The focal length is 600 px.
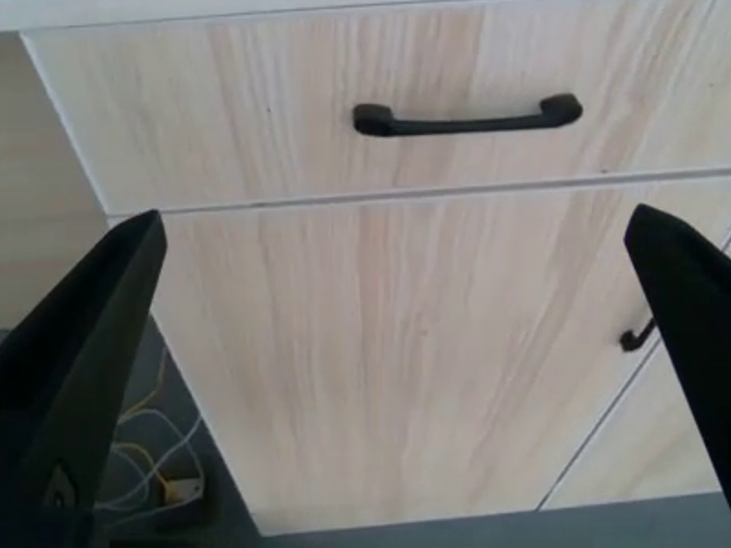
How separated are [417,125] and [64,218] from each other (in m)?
0.977

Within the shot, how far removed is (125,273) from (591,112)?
31.7 cm

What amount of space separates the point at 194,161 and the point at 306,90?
7.8 cm

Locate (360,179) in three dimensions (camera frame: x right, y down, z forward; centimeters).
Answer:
(-0.3, -5.8, 36.8)

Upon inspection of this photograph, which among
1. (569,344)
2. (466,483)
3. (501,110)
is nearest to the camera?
(501,110)

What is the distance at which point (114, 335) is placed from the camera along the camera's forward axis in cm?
9.3

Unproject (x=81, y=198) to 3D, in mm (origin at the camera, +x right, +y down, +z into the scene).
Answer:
(-509, -136, 1070)

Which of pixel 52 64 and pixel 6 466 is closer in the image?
pixel 6 466

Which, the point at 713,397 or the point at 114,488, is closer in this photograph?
the point at 713,397

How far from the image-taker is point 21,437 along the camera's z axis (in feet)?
0.226

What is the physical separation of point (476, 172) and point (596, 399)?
464mm

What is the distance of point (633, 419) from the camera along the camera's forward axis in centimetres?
80.5

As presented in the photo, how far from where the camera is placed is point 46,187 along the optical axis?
1.044m

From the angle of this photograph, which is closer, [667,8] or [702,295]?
[702,295]

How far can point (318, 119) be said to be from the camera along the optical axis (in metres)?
0.324

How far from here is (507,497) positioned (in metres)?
1.069

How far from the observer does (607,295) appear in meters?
0.530

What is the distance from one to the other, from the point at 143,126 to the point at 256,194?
0.078m

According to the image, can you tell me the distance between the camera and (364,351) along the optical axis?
554 mm

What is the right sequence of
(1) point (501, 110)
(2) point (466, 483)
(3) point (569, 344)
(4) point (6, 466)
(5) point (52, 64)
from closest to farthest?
(4) point (6, 466) < (5) point (52, 64) < (1) point (501, 110) < (3) point (569, 344) < (2) point (466, 483)

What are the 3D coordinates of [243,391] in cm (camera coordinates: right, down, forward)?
(-11.9, 11.5, 59.4)

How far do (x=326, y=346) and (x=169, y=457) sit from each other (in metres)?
0.806

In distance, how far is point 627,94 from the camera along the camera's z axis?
34.2 centimetres
